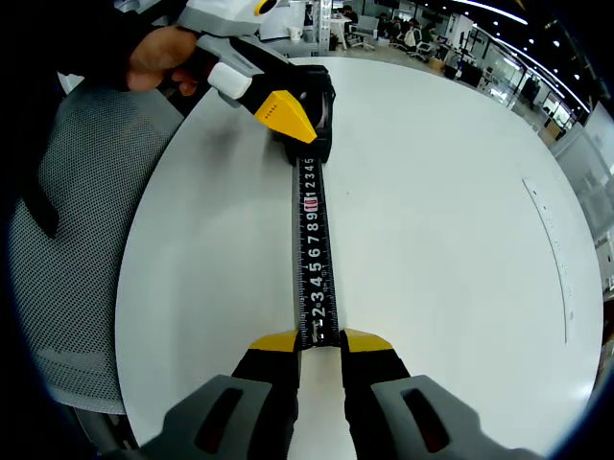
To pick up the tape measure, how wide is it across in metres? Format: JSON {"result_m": 0.022}
